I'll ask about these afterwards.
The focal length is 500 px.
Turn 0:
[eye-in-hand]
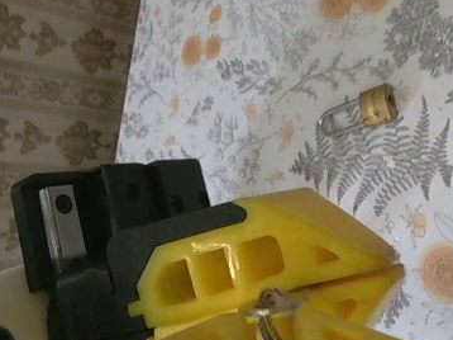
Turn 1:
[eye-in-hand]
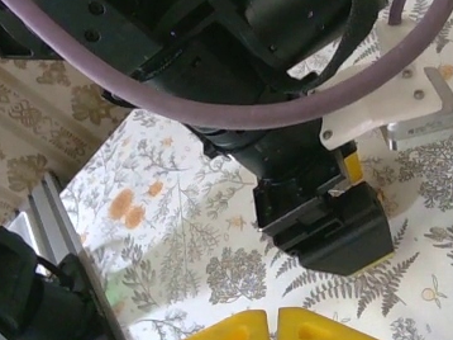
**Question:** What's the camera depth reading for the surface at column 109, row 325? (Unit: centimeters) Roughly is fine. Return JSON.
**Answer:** {"estimate_cm": 50}

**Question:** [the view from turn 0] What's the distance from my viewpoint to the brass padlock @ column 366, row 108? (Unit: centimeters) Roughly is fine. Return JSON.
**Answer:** {"estimate_cm": 39}

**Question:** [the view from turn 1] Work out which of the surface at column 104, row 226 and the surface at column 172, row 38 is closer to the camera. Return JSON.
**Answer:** {"estimate": "surface at column 172, row 38"}

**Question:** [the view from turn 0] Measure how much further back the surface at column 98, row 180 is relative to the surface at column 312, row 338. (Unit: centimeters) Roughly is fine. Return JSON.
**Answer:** {"estimate_cm": 9}

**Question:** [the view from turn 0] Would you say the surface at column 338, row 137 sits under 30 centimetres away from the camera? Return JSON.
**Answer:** {"estimate": false}

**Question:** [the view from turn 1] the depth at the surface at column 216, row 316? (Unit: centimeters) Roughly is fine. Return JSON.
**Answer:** {"estimate_cm": 42}

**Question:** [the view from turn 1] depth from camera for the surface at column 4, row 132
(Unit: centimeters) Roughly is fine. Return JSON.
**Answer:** {"estimate_cm": 73}

